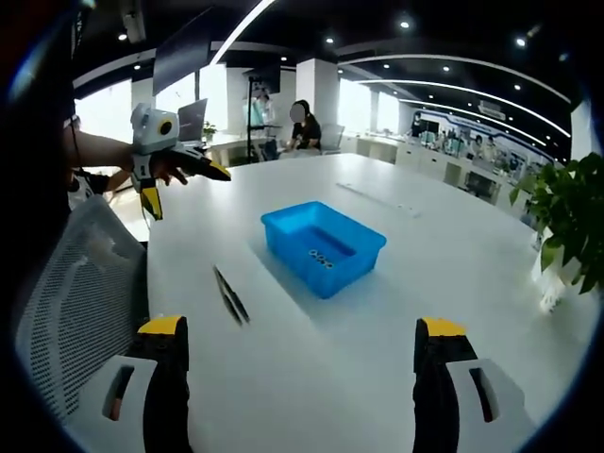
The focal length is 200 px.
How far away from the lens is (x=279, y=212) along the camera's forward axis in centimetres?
33.4

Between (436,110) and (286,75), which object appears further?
(436,110)

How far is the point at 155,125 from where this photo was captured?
0.202 metres

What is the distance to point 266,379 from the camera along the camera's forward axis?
0.147 m

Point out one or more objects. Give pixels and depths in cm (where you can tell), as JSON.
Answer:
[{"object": "container", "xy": [324, 244], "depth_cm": 34.0}, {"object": "mesh chair", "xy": [79, 282]}]

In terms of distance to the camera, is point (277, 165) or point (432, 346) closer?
point (432, 346)

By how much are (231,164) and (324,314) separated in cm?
260.4

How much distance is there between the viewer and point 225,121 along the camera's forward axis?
336.3cm

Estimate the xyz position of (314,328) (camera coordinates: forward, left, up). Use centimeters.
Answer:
(20.3, -1.1, -11.0)

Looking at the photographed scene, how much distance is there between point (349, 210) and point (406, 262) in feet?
0.671

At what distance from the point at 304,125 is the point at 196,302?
2348 millimetres

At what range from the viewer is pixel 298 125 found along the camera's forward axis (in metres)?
2.210

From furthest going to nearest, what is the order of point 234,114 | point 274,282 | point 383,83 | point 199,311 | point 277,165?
point 383,83 > point 234,114 > point 277,165 > point 274,282 > point 199,311

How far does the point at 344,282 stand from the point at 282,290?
8.2cm

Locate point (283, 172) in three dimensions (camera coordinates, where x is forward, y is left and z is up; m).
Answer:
(0.762, 0.083, 0.230)

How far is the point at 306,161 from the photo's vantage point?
956 millimetres

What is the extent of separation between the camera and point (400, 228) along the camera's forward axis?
15.83 inches

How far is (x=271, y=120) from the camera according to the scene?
2042 mm
